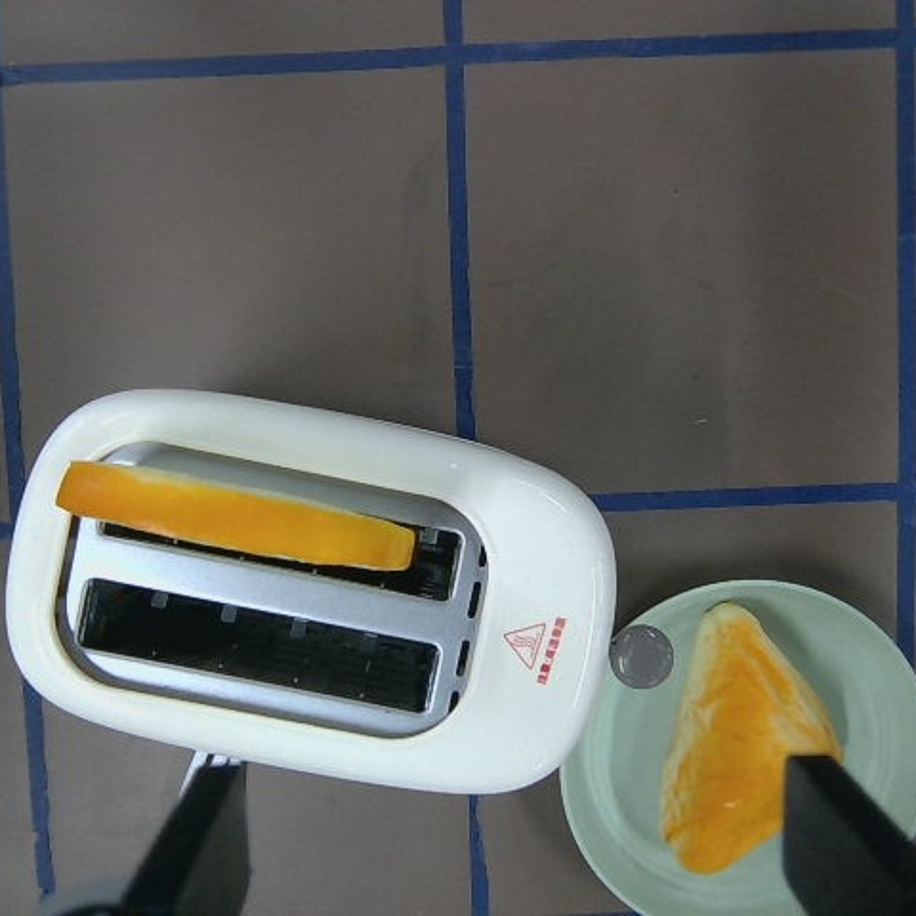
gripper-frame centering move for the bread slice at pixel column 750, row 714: 14.1 centimeters right / 10.1 centimeters down
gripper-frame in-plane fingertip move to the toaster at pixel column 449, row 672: 1.0 centimeters left / 3.9 centimeters down
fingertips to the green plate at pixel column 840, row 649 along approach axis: 31.1 centimeters
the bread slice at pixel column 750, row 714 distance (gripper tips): 32.4 centimeters
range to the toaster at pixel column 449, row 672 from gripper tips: 16.5 centimeters
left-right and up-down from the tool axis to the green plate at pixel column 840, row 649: 20.1 centimeters right / 8.0 centimeters down
